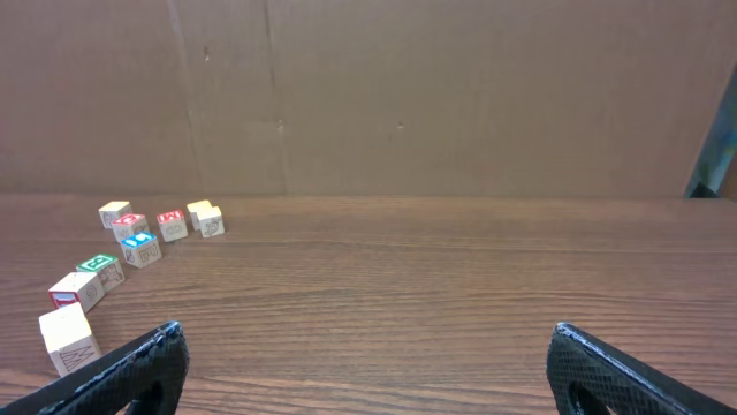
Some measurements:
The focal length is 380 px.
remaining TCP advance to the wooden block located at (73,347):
15.4 cm.
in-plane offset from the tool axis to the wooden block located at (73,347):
Left: 24.0 cm, down: 16.0 cm.
